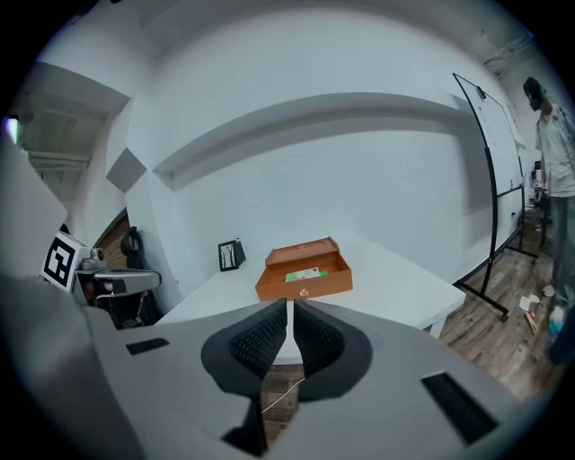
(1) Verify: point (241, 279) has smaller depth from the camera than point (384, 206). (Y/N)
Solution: Y
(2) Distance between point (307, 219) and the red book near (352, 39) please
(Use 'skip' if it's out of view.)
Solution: skip
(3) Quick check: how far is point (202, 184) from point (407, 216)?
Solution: The distance is about 142.3 cm.
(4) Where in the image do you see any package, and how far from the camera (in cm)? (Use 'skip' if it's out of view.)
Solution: (303, 273), 43.9 cm
